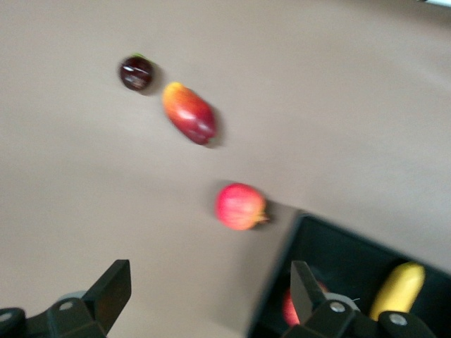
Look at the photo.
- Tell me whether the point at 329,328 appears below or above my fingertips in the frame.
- below
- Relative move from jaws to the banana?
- 0.274 meters to the right, then 0.141 meters down, then 0.240 meters forward
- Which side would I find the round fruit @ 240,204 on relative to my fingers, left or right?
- right
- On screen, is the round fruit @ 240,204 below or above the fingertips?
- above
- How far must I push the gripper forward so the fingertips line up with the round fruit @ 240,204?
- about 0.260 meters
